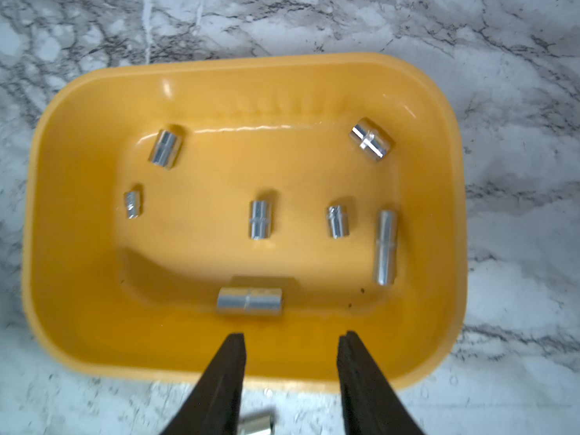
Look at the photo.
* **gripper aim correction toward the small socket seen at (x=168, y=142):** Left 95 mm / up 36 mm.
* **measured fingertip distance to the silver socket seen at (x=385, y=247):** 109 mm.
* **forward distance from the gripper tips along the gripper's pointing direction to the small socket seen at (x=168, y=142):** 133 mm.
